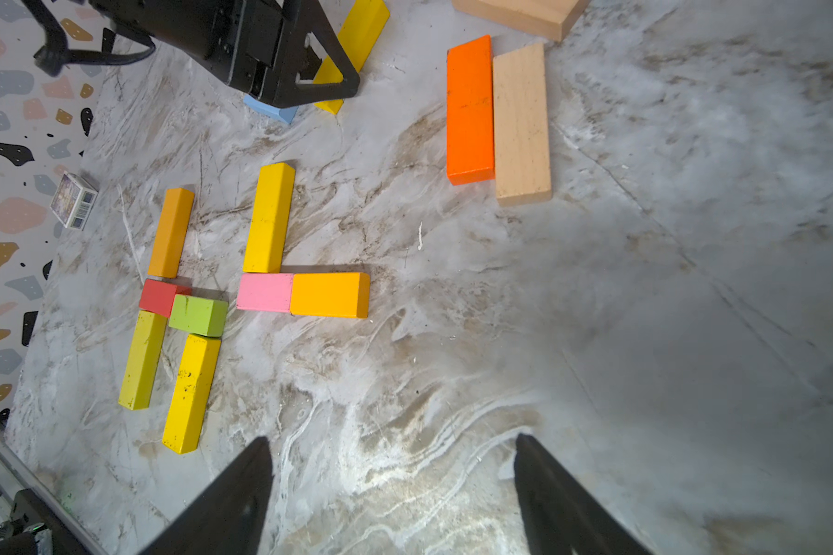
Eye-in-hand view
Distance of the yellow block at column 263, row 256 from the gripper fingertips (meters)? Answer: 0.205 m.
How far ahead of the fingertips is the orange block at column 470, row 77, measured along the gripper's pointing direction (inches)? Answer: 6.8 in.
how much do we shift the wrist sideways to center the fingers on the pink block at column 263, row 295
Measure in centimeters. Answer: Left by 10.6 cm.
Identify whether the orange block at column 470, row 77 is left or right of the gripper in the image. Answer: Right.
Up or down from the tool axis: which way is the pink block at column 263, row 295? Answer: Down.
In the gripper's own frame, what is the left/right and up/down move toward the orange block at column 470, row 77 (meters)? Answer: Right by 0.047 m, up by 0.105 m.
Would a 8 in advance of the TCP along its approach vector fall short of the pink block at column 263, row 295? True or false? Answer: False.
